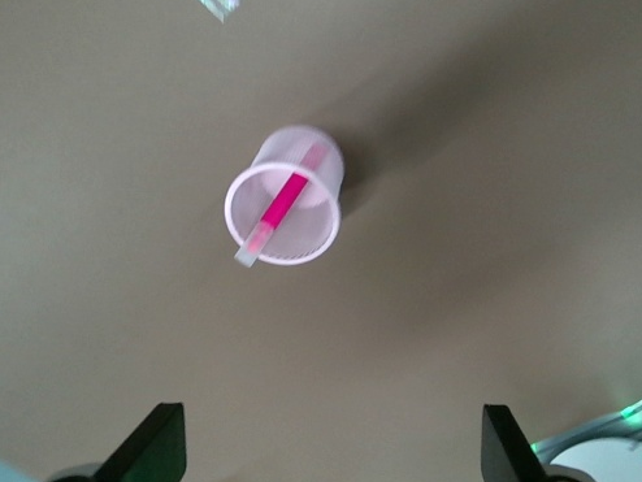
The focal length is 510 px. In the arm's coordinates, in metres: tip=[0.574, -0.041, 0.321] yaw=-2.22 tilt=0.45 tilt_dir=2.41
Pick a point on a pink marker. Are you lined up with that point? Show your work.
Pink marker: at (281, 205)
Where the gripper would land: (368, 110)
Gap right in the picture: about -0.067 m
Gap up in the picture: about -0.052 m
Picture right, in the arm's axes = (cos(yaw), sin(yaw)) = (cos(-2.22), sin(-2.22)) = (-0.605, -0.797)
Picture up, in the arm's axes = (-sin(yaw), cos(yaw)) = (0.797, -0.605)
Move = gap right * picture right + gap up * picture up = -0.067 * (-0.605, -0.797) + (-0.052) * (0.797, -0.605) = (-0.001, 0.085) m
New position = tip + move = (0.574, -0.041) + (-0.001, 0.085) = (0.573, 0.044) m
Distance to move = sqrt((-0.001)^2 + 0.085^2) = 0.085 m
Lined up (within 0.02 m)? 0.085 >= 0.02, so no
